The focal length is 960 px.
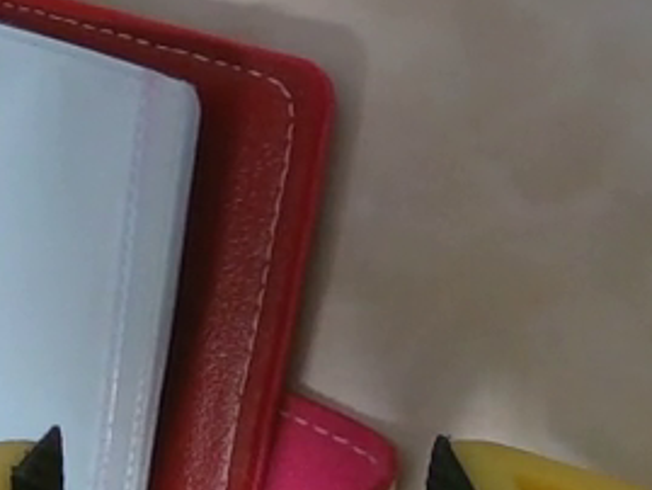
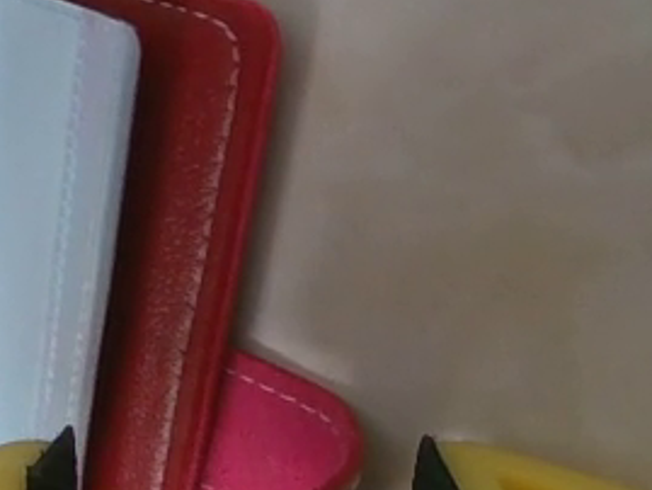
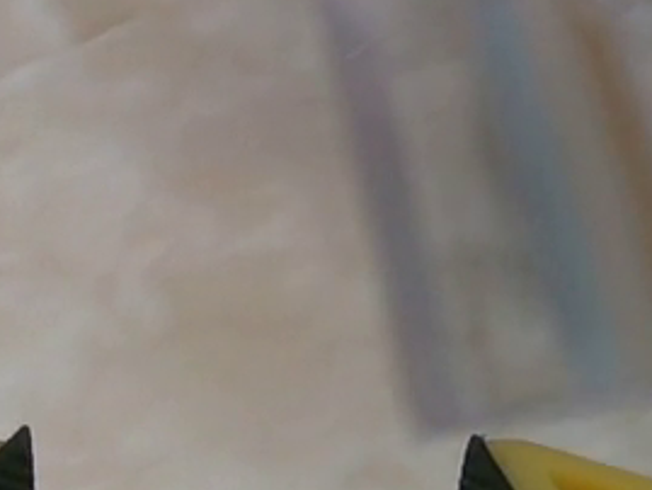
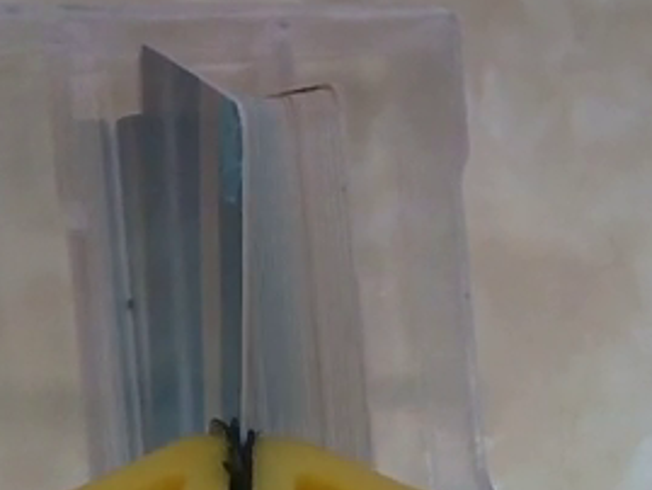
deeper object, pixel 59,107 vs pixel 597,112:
pixel 597,112
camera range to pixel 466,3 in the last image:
8.1 inches
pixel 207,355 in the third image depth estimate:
10.2 inches
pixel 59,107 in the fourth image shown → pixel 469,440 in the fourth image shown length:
4.4 inches
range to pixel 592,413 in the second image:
3.9 inches
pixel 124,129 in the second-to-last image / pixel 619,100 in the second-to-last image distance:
5.5 inches
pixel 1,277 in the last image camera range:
6.4 inches
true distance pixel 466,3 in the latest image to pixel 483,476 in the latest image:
4.0 inches
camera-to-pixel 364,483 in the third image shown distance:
9.9 inches
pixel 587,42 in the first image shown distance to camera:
3.8 inches
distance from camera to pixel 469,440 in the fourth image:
8.3 inches
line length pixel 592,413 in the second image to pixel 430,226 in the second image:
0.9 inches
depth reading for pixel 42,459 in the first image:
3.4 inches
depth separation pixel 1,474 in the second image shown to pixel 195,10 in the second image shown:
0.8 inches
